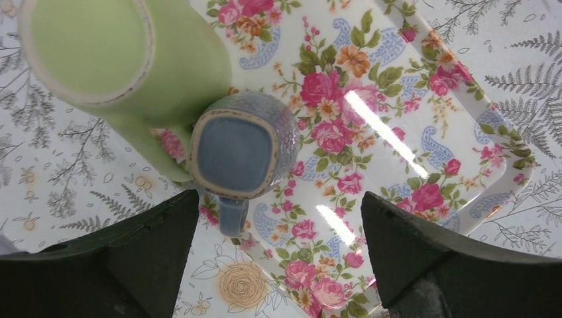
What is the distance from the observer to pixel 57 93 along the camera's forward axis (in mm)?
120

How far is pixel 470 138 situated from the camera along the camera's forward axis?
0.222 metres

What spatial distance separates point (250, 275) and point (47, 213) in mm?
181

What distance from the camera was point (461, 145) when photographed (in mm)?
223

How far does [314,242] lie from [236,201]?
4.23 inches

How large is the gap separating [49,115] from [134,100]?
16.0 centimetres

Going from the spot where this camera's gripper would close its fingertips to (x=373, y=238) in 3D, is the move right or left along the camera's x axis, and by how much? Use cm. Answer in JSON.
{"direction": "right", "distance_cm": 4.3}

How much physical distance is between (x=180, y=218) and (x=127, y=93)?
57 mm

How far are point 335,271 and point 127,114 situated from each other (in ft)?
0.649

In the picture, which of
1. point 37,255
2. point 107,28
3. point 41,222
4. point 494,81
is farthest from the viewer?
point 41,222

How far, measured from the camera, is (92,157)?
0.757 feet

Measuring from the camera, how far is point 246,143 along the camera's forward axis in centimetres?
13.5

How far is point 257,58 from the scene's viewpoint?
213 mm

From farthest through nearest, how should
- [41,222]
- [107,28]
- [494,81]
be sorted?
[41,222] > [494,81] > [107,28]

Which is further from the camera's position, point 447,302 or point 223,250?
point 223,250

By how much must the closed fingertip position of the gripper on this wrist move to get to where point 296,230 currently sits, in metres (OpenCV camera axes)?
(0.014, 0.038, 0.086)

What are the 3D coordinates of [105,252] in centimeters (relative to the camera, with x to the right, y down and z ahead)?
(-4.5, 2.3, 7.2)

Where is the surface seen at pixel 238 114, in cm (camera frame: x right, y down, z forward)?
(-2.1, -2.2, 13.4)

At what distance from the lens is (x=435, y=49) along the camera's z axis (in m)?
0.202

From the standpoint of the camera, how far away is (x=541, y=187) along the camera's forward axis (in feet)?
0.759

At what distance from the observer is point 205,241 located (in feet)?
0.794

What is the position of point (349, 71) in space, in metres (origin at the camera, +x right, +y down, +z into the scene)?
(0.050, -0.068, 0.213)

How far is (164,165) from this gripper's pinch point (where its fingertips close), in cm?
6.8

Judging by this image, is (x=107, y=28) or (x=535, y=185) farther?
(x=535, y=185)

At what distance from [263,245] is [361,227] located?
0.083 metres

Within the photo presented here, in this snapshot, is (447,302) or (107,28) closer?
(447,302)

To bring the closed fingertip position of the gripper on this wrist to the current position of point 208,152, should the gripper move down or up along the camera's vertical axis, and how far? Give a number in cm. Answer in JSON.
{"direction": "up", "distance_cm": 2.3}
